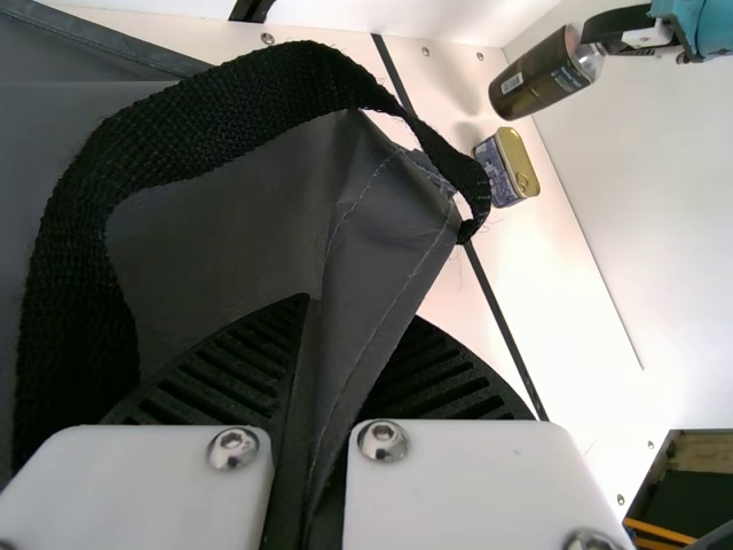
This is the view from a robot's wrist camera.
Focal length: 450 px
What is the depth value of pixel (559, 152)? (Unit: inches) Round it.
29

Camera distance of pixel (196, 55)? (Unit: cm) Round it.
40

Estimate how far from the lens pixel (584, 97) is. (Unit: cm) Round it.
69

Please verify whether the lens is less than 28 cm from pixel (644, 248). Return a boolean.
false

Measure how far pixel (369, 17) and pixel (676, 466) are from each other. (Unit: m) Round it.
2.25

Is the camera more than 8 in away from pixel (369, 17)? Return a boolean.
true

